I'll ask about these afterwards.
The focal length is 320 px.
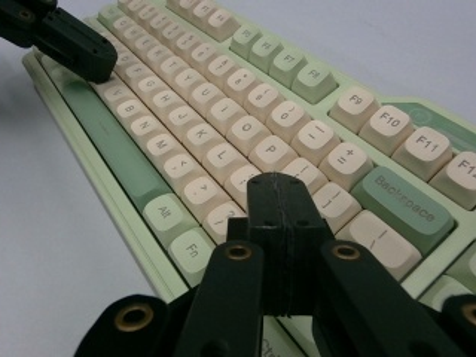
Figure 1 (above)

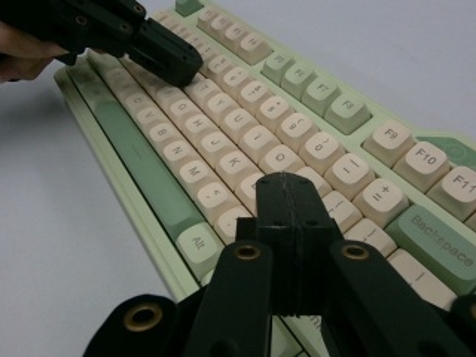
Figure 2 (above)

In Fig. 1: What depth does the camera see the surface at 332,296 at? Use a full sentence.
The distance from the camera to the surface at 332,296 is 6.0 cm.
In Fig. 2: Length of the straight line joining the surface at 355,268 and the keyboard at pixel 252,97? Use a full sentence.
distance from the surface at 355,268 to the keyboard at pixel 252,97 is roughly 14.1 cm
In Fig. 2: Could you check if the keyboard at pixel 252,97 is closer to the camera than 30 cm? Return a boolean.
true
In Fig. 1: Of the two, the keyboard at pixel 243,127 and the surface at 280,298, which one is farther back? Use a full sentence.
Checking the keyboard at pixel 243,127 against the surface at 280,298, the farther from the camera turns out to be the keyboard at pixel 243,127.
